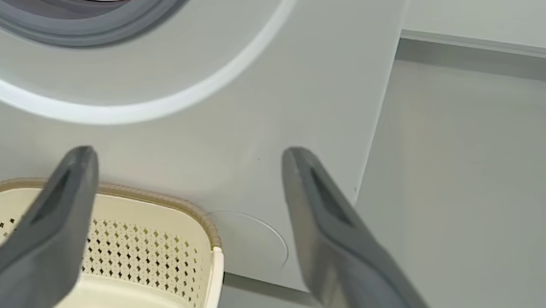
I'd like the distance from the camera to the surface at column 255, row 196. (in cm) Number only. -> 45.8
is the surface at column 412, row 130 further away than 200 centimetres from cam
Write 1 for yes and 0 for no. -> 0
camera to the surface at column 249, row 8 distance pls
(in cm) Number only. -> 35.1
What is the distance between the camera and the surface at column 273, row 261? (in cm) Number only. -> 51.8
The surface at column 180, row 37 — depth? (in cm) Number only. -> 37.7
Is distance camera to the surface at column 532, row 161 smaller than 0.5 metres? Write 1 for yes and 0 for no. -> 0
